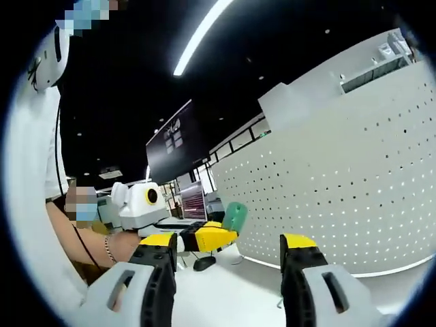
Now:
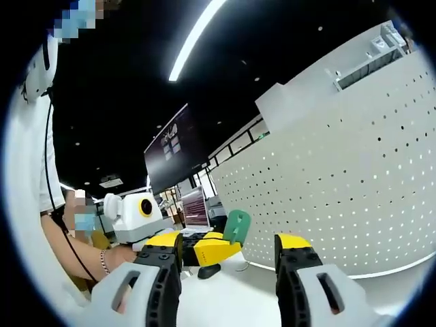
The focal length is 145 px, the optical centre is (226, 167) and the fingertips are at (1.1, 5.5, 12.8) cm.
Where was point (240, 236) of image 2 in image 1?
[237, 225]
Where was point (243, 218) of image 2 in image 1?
[240, 209]
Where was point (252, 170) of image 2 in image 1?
[251, 167]
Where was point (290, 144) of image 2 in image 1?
[291, 143]
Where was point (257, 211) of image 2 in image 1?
[254, 206]
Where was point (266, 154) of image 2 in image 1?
[267, 151]
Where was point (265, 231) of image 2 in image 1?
[260, 226]
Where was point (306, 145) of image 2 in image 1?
[307, 144]
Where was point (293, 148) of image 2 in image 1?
[294, 146]
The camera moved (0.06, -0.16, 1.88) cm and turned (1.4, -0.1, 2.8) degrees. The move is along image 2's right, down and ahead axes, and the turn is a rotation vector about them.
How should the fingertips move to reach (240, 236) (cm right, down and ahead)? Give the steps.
Match in image 1: (237, 225)
Lens distortion: small
With the camera's turn undone = (237, 225) rotated by (-1.4, 0.1, -2.8) degrees = (240, 229)
Shift in y = 229 - 236 = -7 px, too small to triangulate
Depth: about 14.2 cm
Right of the camera: about 1.5 cm
Down from the camera: about 7.4 cm
Offset = (right, down, depth) - fingertips = (1.5, 7.4, 14.2) - (1.1, 5.5, 12.8) = (0.4, 1.9, 1.4) cm
Between the fingers? no
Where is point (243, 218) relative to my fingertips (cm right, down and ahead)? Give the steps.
Match in image 1: (240, 209)
Lens distortion: small
With the camera's turn undone = (240, 209) rotated by (-1.4, 0.1, -2.8) degrees = (242, 212)
Shift in y = 212 - 218 = -6 px, too small to triangulate
Depth: about 14.7 cm
Right of the camera: about 1.8 cm
Down from the camera: about 5.5 cm
Offset = (right, down, depth) - fingertips = (1.8, 5.5, 14.7) - (1.1, 5.5, 12.8) = (0.7, 0.0, 1.9) cm
Between the fingers? no
